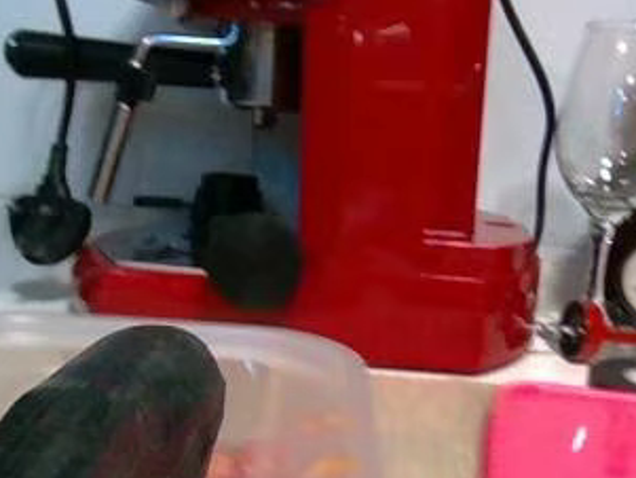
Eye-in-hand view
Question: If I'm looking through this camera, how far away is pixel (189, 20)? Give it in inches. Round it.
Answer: 20 inches.

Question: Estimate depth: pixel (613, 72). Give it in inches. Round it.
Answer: 20 inches.

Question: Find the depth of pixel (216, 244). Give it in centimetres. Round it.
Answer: 44 centimetres.

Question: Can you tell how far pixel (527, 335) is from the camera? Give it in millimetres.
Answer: 499 millimetres.

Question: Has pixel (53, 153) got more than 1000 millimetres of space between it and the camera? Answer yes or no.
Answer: No.

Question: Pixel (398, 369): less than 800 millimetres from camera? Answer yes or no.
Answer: Yes.

